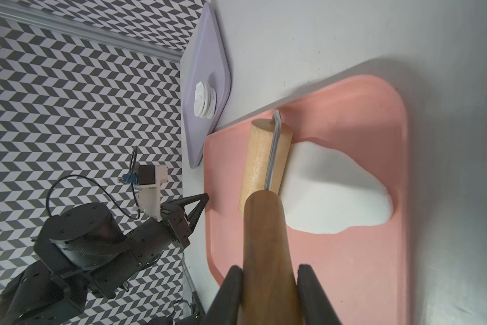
[INFO] the dough @ (x=333, y=197) length: 9 centimeters
[INFO] the dough @ (x=333, y=197) depth from viewpoint: 15 centimeters
[INFO] the dough @ (x=333, y=197) width (real): 6 centimeters
[INFO] the pink tray depth (from camera): 14 centimeters
